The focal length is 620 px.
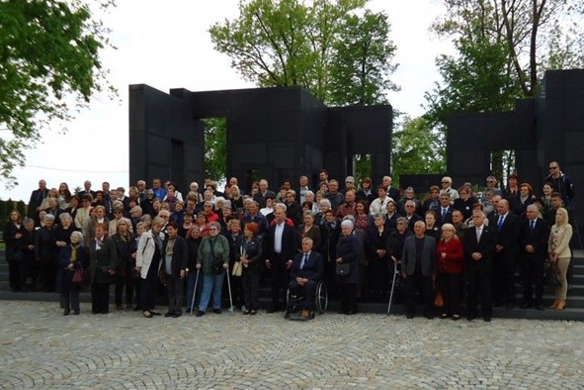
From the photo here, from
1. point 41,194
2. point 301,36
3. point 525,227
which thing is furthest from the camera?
point 301,36

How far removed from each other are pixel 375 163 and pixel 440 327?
13.8m

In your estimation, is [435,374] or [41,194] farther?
[41,194]

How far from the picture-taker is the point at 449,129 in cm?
2140

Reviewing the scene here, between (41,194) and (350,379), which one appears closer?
(350,379)

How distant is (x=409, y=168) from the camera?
39.7 metres

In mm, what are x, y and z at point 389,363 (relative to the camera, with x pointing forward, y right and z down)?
(7249, 1145, 1972)

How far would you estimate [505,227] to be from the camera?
10247 mm

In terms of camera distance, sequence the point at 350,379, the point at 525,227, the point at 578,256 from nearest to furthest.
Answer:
the point at 350,379, the point at 525,227, the point at 578,256

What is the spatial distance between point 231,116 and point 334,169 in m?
4.58

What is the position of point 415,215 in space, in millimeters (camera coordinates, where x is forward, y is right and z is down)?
(11037, 2201, 361)

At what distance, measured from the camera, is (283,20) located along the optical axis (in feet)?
119

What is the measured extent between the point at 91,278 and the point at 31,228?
2.96 m

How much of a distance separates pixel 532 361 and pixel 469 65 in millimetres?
20938

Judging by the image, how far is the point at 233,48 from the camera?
38065 millimetres

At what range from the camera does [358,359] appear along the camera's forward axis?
292 inches

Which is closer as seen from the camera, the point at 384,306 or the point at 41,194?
the point at 384,306

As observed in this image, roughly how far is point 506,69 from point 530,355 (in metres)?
21.9

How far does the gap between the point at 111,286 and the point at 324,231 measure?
4905 mm

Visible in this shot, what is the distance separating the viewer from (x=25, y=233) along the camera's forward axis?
43.5 feet

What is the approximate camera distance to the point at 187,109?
20893 millimetres

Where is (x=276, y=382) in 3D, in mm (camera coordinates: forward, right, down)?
(6485, -166, 1961)

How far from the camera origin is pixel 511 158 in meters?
28.8
